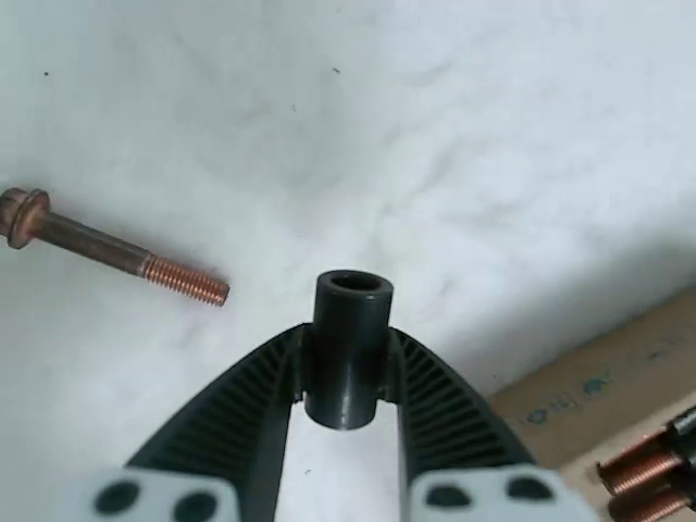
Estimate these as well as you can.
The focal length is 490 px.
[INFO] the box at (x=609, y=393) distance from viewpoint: 6.6in
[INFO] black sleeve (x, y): (x=350, y=346)
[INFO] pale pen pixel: Can't see any pale pen
